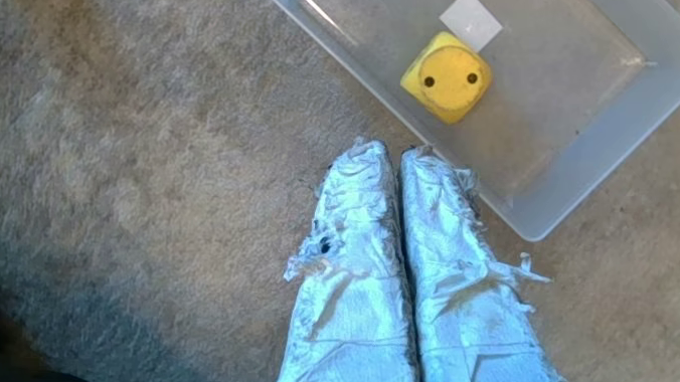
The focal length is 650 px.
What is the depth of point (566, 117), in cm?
51.0
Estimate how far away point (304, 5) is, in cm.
49.5
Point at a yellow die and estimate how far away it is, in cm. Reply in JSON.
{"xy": [445, 81], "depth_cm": 45.4}
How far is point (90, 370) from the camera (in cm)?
55.7
